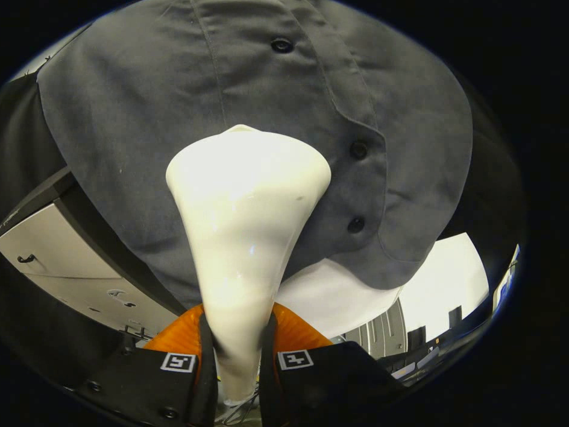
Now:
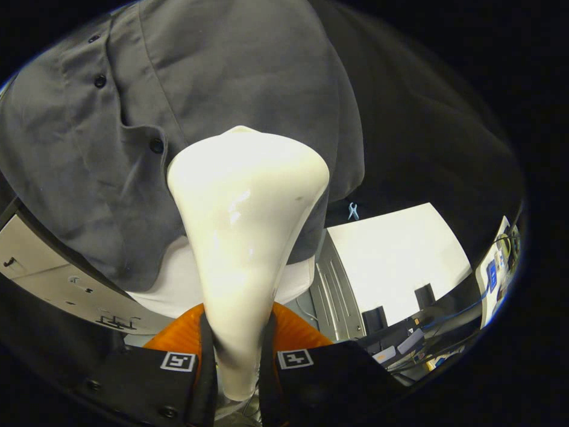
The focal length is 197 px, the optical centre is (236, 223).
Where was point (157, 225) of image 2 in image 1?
[317, 244]
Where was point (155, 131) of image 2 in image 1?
[370, 133]
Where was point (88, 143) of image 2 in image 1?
[265, 110]
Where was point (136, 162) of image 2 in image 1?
[336, 161]
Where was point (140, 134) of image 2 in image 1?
[354, 129]
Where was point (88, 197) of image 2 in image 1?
hidden
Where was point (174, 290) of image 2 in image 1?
hidden
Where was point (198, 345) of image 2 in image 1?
on the gripper
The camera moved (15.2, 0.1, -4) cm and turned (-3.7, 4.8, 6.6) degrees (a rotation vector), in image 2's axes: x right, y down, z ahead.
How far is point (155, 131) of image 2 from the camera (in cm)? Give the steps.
Same point in image 1: (370, 133)
Lens distortion: too large to triangulate
Depth by eye ≈ 14.7 cm
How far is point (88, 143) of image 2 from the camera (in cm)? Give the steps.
Same point in image 1: (265, 110)
Lens distortion: too large to triangulate
Depth by eye ≈ 14.4 cm
